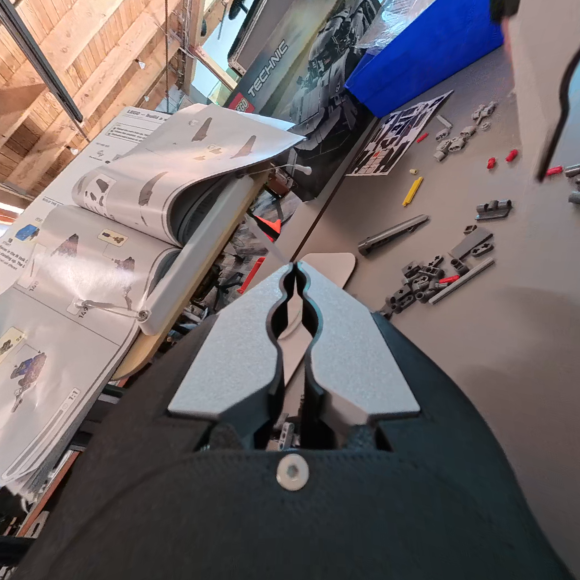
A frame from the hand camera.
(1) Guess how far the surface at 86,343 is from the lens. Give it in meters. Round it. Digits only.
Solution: 0.27
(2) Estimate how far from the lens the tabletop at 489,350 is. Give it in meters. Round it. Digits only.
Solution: 0.17
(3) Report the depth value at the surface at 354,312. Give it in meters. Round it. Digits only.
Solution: 0.10
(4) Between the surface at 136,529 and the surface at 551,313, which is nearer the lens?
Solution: surface at 136,529
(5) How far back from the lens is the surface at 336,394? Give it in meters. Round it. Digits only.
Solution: 0.07
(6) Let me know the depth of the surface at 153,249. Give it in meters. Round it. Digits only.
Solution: 0.28
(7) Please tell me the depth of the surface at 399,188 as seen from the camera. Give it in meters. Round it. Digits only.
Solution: 0.36
